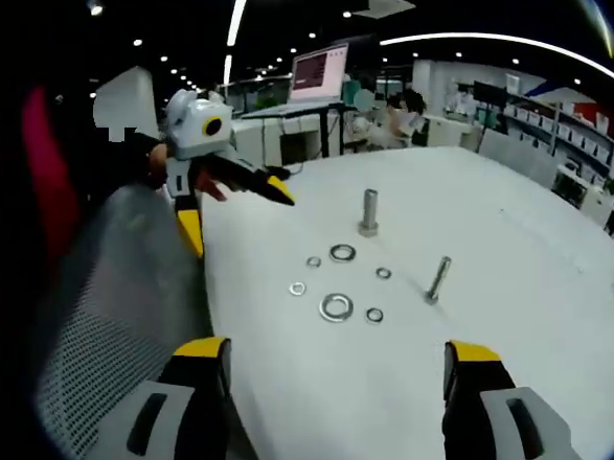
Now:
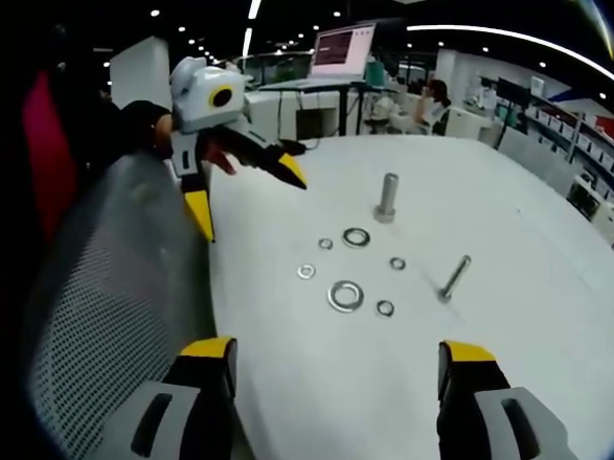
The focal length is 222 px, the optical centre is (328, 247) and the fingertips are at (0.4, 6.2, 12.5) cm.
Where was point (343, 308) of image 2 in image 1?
[334, 318]
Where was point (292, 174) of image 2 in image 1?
[280, 192]
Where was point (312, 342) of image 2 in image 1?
[306, 353]
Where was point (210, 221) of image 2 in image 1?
[202, 245]
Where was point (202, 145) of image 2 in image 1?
[194, 173]
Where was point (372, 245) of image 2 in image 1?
[358, 258]
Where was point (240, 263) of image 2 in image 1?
[234, 285]
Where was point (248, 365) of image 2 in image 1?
[248, 381]
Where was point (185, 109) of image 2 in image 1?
[180, 137]
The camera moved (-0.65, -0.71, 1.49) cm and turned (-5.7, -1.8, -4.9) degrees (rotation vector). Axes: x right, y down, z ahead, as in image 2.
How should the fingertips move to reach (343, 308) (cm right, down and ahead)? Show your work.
Match in image 1: (334, 318)
Lens distortion: too large to triangulate
Estimated depth ≈ 20.6 cm
Right of the camera = (x - centre x) · depth / focal length = (343 - 328) · 20.6 / 222 = 1.4 cm
Down from the camera = (y - centre y) · depth / focal length = (308 - 247) · 20.6 / 222 = 5.7 cm
From the fingertips = (right, down, depth) - fingertips = (1.4, 5.7, 20.6) - (0.4, 6.2, 12.5) = (1.0, -0.5, 8.1) cm
Would closing now pinch that exact spot? no
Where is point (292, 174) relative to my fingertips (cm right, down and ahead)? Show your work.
Match in image 1: (280, 192)
Lens distortion: small
Corrected for the turn = (280, 192) rotated by (5.7, 1.8, 4.9) degrees = (292, 165)
Shift in y = 165 - 174 = -9 px, too small to triangulate
Estimated depth ≈ 24.8 cm
Right of the camera ≈ -4.2 cm
Down from the camera ≈ -8.6 cm
From the fingertips = (right, down, depth) - fingertips = (-4.2, -8.6, 24.8) - (0.4, 6.2, 12.5) = (-4.6, -14.8, 12.3) cm
Would closing now pinch that exact spot? no
